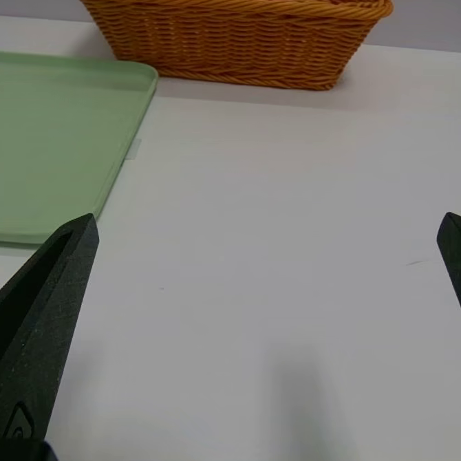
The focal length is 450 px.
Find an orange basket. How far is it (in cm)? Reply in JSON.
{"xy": [281, 42], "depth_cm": 40.5}
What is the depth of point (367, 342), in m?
0.23
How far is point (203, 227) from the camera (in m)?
0.29
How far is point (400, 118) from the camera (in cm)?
41.5
